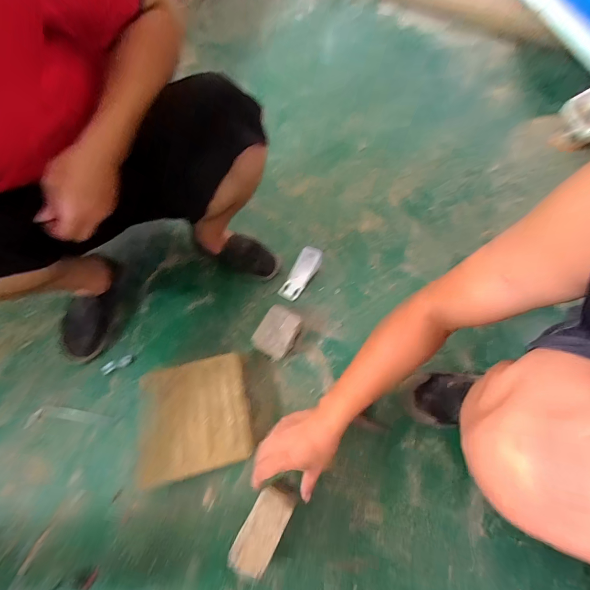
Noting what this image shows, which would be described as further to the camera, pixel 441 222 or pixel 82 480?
pixel 441 222

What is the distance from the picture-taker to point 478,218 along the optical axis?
86.0 centimetres

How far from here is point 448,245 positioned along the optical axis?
79.2 centimetres

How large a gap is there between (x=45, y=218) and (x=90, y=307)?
304mm

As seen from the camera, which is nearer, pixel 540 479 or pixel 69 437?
pixel 540 479

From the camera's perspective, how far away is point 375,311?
694 millimetres

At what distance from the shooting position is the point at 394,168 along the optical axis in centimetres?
91.7

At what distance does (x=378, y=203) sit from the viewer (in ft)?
2.94

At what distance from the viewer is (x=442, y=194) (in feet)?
2.95

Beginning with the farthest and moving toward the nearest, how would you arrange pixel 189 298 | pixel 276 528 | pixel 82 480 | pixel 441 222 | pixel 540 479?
pixel 441 222
pixel 189 298
pixel 82 480
pixel 276 528
pixel 540 479

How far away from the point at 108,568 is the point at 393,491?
483mm

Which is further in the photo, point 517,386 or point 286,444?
point 286,444

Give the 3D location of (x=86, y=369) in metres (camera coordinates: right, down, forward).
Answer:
(-0.451, 0.160, 0.598)

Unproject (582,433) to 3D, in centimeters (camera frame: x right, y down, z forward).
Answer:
(18.0, 8.6, 17.3)

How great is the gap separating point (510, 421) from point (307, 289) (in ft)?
1.76

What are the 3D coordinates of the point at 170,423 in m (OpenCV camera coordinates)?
(-0.228, 0.235, 0.508)

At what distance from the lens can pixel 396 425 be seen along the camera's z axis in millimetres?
555

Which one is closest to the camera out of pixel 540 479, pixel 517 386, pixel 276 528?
pixel 540 479

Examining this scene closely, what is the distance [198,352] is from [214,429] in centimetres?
18.9

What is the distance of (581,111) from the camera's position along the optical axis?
0.95 m

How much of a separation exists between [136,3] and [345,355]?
26.01 inches

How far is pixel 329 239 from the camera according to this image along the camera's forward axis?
0.81 m

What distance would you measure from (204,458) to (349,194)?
2.753ft
